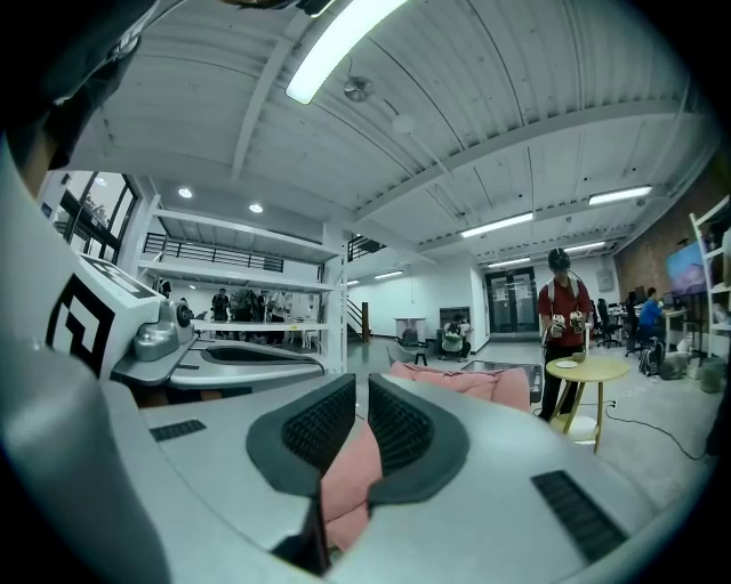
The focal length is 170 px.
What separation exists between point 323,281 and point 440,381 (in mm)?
2036

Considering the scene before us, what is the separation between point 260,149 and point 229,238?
110.8 centimetres

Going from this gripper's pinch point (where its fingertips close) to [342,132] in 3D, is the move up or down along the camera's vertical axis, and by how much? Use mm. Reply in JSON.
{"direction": "up", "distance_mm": 1680}

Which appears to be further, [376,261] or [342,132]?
[376,261]

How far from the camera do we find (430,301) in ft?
16.480

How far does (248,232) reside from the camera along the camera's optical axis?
136.7cm

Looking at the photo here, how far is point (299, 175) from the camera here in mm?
1988

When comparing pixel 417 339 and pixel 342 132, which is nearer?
pixel 342 132

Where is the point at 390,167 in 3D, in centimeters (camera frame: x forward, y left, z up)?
(189.7, -32.5, 155.4)

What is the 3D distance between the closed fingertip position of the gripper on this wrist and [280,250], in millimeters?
2095

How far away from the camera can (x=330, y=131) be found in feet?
4.562

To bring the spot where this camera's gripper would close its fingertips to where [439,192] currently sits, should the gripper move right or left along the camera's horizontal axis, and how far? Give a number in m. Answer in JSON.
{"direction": "right", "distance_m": 1.138}

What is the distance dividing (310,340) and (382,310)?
2.842 metres

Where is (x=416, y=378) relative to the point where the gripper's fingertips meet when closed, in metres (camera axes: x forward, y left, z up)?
(0.688, -0.268, -0.387)

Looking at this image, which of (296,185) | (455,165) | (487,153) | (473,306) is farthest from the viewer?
(473,306)

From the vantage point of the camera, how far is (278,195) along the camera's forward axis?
82.62 inches

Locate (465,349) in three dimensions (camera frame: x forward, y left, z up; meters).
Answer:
(3.750, -2.462, -1.441)

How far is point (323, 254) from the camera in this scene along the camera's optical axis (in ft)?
6.783

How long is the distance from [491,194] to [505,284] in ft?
13.776

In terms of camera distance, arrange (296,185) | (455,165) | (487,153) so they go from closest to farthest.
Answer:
(487,153)
(455,165)
(296,185)

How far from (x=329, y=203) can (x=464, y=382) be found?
2.847 metres

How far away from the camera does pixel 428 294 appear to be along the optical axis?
199.47 inches

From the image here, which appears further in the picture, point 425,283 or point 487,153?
point 425,283

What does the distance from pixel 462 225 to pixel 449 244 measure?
583 millimetres

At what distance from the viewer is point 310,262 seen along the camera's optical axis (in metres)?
2.402

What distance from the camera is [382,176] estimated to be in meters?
2.059

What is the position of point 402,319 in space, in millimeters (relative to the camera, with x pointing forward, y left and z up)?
(5255, -1191, -915)
